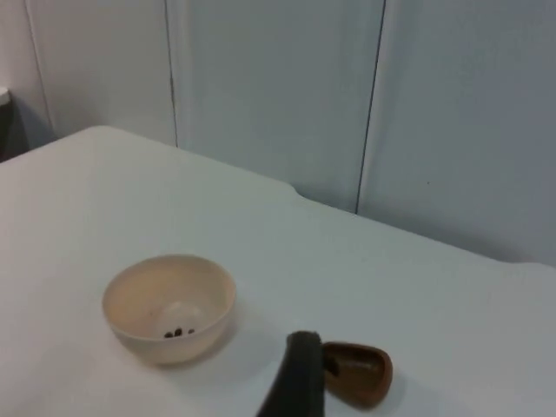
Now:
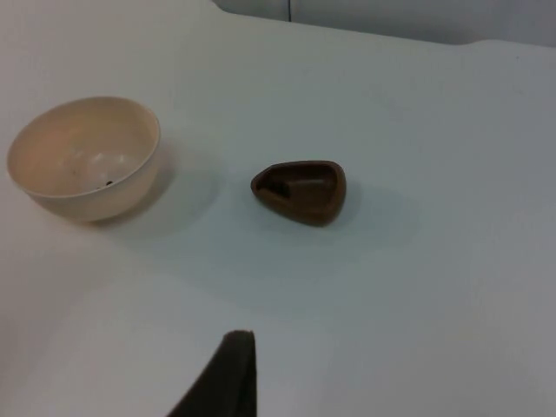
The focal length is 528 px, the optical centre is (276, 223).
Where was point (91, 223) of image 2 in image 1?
[157, 365]
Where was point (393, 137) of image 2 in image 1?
[440, 337]
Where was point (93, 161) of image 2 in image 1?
[170, 307]
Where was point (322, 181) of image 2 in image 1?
[370, 366]
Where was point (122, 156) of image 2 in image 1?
[195, 308]
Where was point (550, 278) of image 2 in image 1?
out of view
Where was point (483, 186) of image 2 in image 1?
[521, 402]
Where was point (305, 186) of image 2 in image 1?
[354, 367]
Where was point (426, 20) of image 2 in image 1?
[478, 235]
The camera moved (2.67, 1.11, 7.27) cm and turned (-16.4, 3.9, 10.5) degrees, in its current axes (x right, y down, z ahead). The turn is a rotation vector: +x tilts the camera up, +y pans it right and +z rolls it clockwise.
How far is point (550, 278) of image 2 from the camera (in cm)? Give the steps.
Match in image 1: out of view, so can't triangulate
Estimated depth ≈ 45.5 cm
